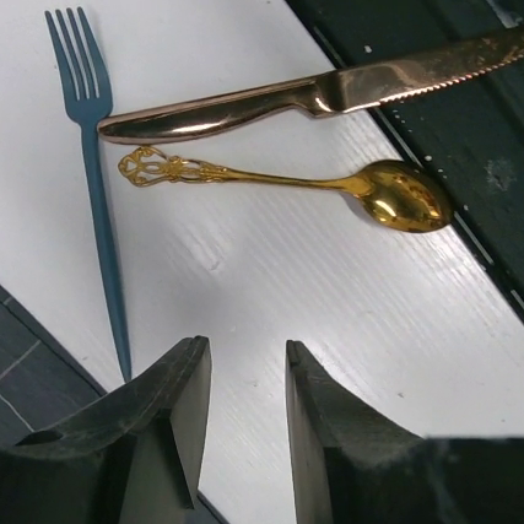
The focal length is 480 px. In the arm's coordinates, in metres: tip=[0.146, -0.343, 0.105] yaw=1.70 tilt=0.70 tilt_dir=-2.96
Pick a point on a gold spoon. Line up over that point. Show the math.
Gold spoon: pixel (398, 194)
Going straight down, the gripper lands at: (262, 289)
Offset right in the image ≈ 0.065 m
Offset up in the image ≈ 0.047 m
Image right, in the arm's axes = (cos(yaw), sin(yaw)) = (cos(1.70), sin(1.70)) = (-0.129, 0.992)
Image up, in the arm's axes = (-sin(yaw), cos(yaw)) = (-0.992, -0.129)
Move = offset right × image right + offset up × image up = 0.065 × (-0.129, 0.992) + 0.047 × (-0.992, -0.129) = (-0.055, 0.058) m
New position = tip + move = (0.146, -0.343) + (-0.055, 0.058) = (0.091, -0.285) m
Length of the move = √((-0.055)² + 0.058²) = 0.080 m
Already lined up (within 0.02 m)? 0.080 ≥ 0.02, so no
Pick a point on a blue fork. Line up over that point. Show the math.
Blue fork: pixel (79, 59)
Going straight down, the gripper lands at: (262, 289)
Offset right in the image ≈ -0.086 m
Offset up in the image ≈ 0.108 m
Image right, in the arm's axes = (cos(yaw), sin(yaw)) = (cos(1.70), sin(1.70)) = (-0.129, 0.992)
Image up, in the arm's axes = (-sin(yaw), cos(yaw)) = (-0.992, -0.129)
Move = offset right × image right + offset up × image up = -0.086 × (-0.129, 0.992) + 0.108 × (-0.992, -0.129) = (-0.096, -0.099) m
New position = tip + move = (0.146, -0.343) + (-0.096, -0.099) = (0.050, -0.442) m
Length of the move = √((-0.096)² + (-0.099)²) = 0.138 m
Already lined up (within 0.02 m)? 0.138 ≥ 0.02, so no
